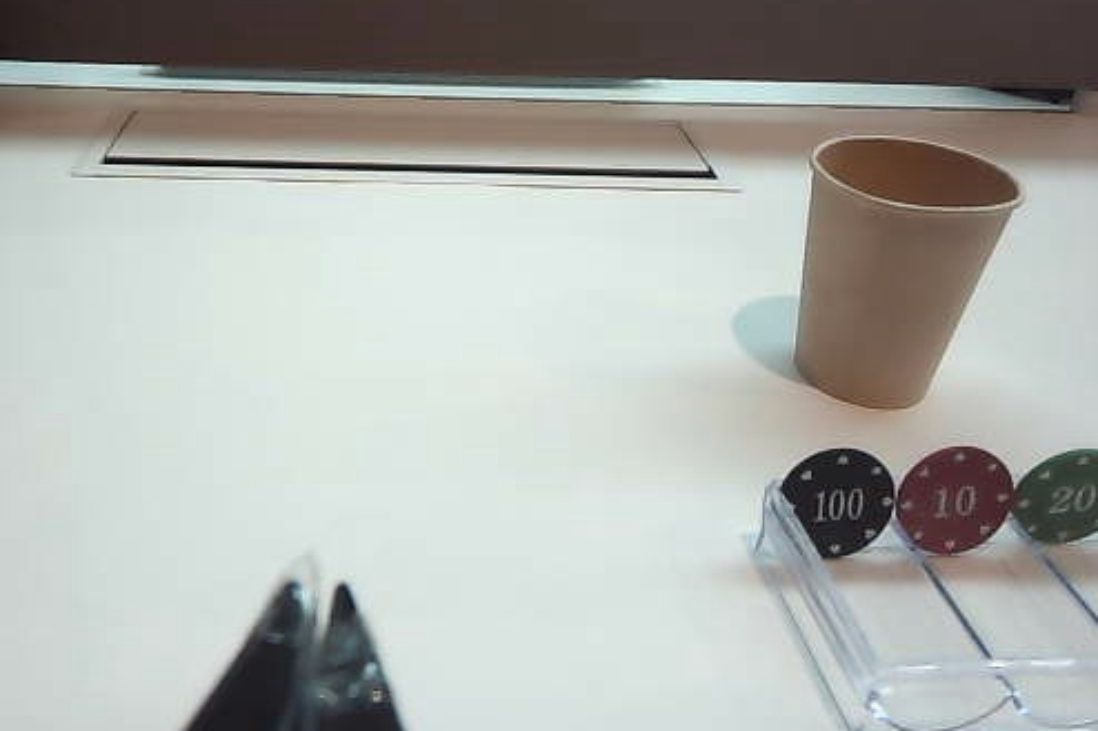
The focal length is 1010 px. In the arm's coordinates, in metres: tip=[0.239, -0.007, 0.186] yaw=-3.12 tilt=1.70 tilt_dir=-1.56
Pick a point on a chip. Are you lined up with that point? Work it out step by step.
Chip: pixel (839, 489)
Where the gripper would land if lowered straight down: below the picture
Gap right in the picture ≈ 0.143 m
Gap up in the picture ≈ 0.192 m
Picture right, in the arm's axes = (cos(yaw), sin(yaw)) = (cos(-3.12), sin(-3.12)) = (-1.000, -0.022)
Picture up, in the arm's axes = (-sin(yaw), cos(yaw)) = (0.022, -1.000)
Move = gap right * picture right + gap up * picture up = 0.143 * (-1.000, -0.022) + 0.192 * (0.022, -1.000) = (-0.139, -0.195) m
Target = tip + move = (0.239, -0.007) + (-0.139, -0.195) = (0.100, -0.202) m
Length of the move = sqrt((-0.139)^2 + (-0.195)^2) = 0.239 m
Lined up (within 0.02 m)? 0.239 >= 0.02, so no
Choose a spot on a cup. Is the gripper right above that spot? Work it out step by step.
Cup: pixel (907, 223)
Where the gripper would land if lowered straight down: below the picture
Gap right in the picture ≈ 0.186 m
Gap up in the picture ≈ 0.263 m
Picture right, in the arm's axes = (cos(yaw), sin(yaw)) = (cos(-3.12), sin(-3.12)) = (-1.000, -0.022)
Picture up, in the arm's axes = (-sin(yaw), cos(yaw)) = (0.022, -1.000)
Move = gap right * picture right + gap up * picture up = 0.186 * (-1.000, -0.022) + 0.263 * (0.022, -1.000) = (-0.180, -0.267) m
Target = tip + move = (0.239, -0.007) + (-0.180, -0.267) = (0.059, -0.274) m
Length of the move = sqrt((-0.180)^2 + (-0.267)^2) = 0.322 m
Lined up (within 0.02 m)? 0.322 >= 0.02, so no
